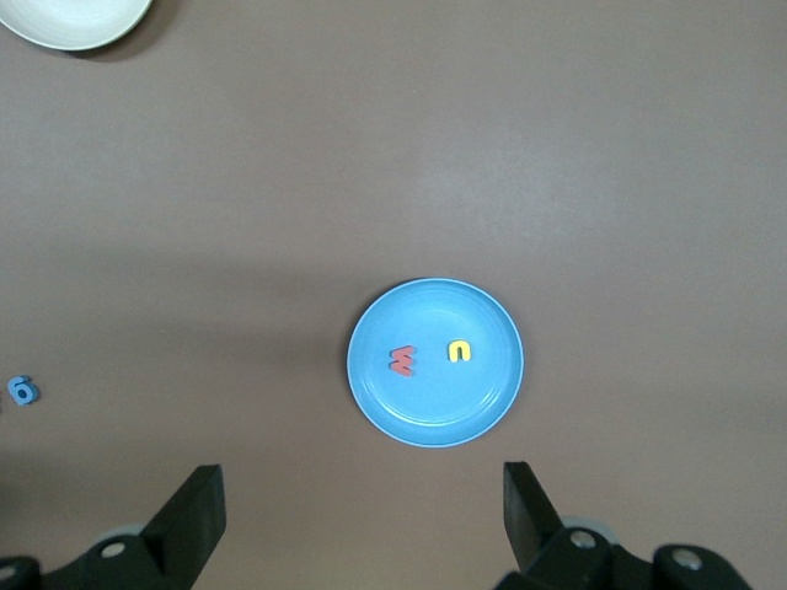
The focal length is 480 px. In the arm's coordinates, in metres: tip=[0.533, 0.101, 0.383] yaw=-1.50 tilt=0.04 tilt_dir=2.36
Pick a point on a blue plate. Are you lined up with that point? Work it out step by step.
Blue plate: at (435, 355)
Going straight down, the gripper lands at: (393, 302)
Error right in the image: about 0.049 m
Error up in the image: about -0.064 m
Image right, in the arm's axes = (cos(yaw), sin(yaw)) = (cos(-1.50), sin(-1.50)) = (0.071, -0.997)
Image up, in the arm's axes = (-sin(yaw), cos(yaw)) = (0.997, 0.071)
Move = error right * image right + error up * image up = 0.049 * (0.071, -0.997) + (-0.064) * (0.997, 0.071) = (-0.060, -0.053) m
New position = tip + move = (0.533, 0.101) + (-0.060, -0.053) = (0.473, 0.048) m
Length of the move = sqrt((-0.060)^2 + (-0.053)^2) = 0.080 m
Lined up (within 0.02 m)? 0.080 >= 0.02, so no
